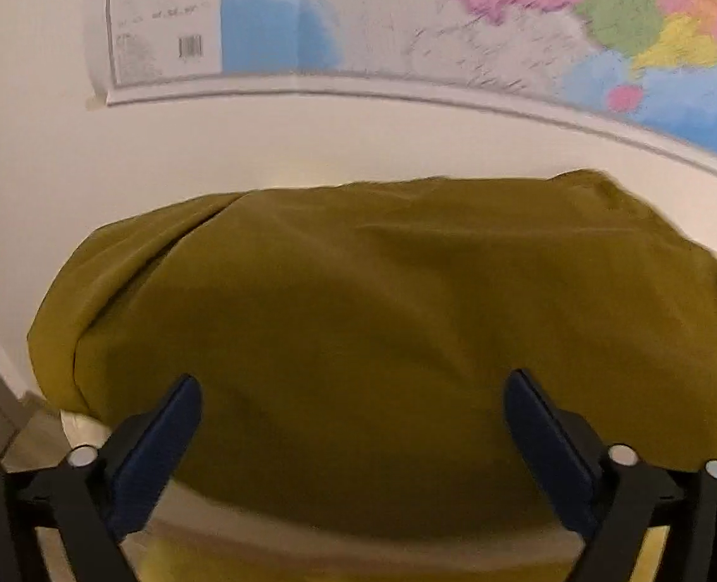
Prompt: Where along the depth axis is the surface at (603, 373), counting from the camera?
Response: Maybe 12 cm.

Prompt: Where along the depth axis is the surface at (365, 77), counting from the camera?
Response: Maybe 28 cm.

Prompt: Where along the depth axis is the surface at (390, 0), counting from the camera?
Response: Maybe 24 cm.

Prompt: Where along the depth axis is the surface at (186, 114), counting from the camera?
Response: Maybe 30 cm.

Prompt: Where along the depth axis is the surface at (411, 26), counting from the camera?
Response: Maybe 25 cm.

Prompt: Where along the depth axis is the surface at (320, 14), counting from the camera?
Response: Maybe 25 cm.

